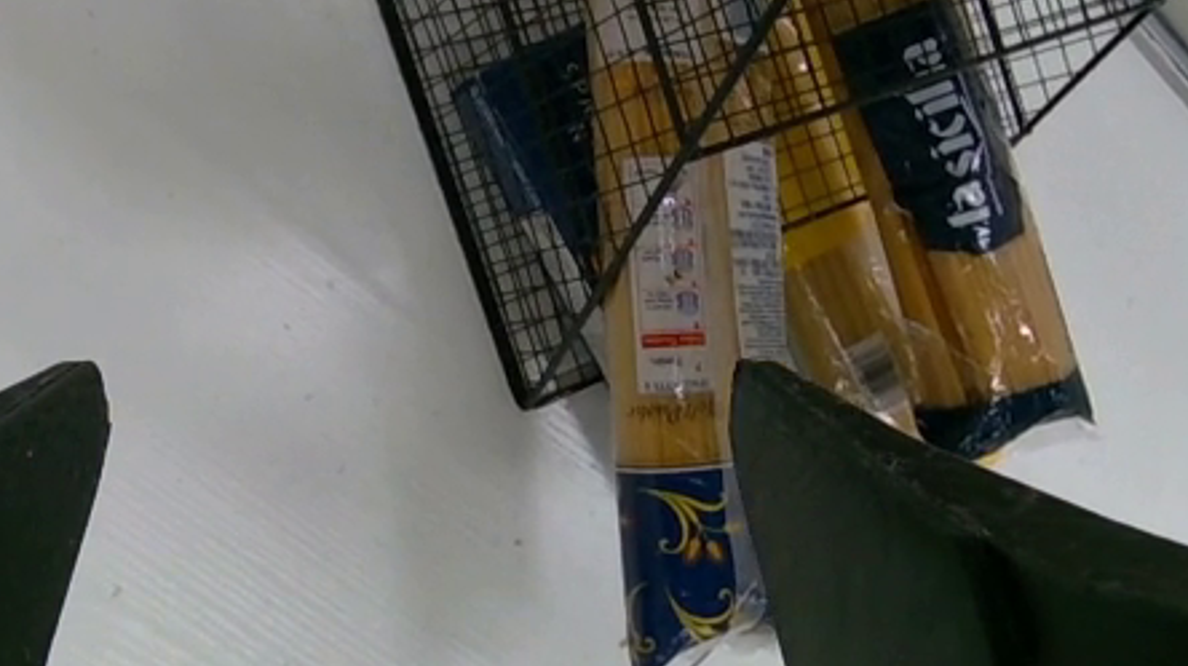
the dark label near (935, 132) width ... 1.7 inches
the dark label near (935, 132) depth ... 15.8 inches
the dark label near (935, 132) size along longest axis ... 3.9 inches
